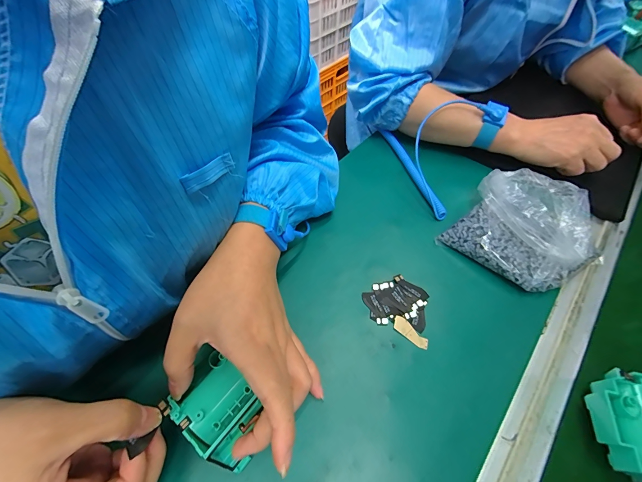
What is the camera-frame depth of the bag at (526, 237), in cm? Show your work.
Edge pixels: (477, 186), (598, 255)
True size across the line of sight: about 15.4 cm
Apparent size = sqrt((598 - 477)^2 + (255 - 186)^2) = 139 px
Focal length: about 300 px
Depth = focal length * true size / apparent size = 300 * 15.4 / 139 = 33.2 cm
